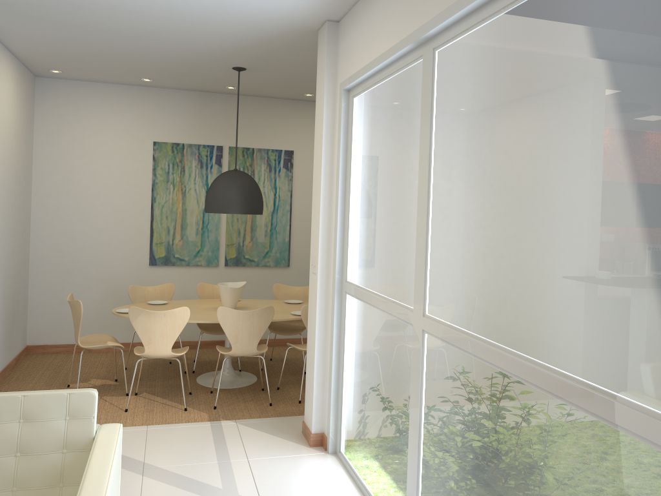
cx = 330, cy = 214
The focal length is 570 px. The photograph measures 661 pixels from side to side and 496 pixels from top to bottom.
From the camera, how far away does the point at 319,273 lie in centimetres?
428

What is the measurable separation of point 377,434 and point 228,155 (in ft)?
14.9

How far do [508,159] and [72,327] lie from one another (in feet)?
19.8

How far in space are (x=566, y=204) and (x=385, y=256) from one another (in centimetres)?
162

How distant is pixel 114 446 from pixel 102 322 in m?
4.75

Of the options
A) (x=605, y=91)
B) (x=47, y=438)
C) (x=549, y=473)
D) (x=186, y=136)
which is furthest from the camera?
(x=186, y=136)

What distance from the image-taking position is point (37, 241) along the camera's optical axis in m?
6.59

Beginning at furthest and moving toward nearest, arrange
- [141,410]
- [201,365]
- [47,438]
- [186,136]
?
[186,136], [201,365], [141,410], [47,438]

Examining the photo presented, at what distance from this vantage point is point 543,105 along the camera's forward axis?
6.55 feet

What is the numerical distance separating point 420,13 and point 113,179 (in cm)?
501

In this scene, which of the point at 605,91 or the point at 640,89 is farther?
the point at 605,91

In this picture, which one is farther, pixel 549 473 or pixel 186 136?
pixel 186 136

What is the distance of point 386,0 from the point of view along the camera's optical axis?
334cm

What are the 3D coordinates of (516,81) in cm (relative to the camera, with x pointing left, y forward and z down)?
(-70, 216, -50)

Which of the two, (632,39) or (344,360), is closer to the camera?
(632,39)

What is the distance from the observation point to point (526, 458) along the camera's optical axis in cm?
202

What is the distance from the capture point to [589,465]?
173 cm

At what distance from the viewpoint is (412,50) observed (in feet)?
10.1

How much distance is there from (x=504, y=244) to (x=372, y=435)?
1.84 metres

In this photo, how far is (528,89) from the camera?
82.1 inches

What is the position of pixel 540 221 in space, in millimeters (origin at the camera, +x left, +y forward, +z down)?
(-733, 1992, 27)

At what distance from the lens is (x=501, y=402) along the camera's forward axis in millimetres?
2186

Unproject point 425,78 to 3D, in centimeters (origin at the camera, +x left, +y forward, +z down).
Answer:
(-48, 292, -69)
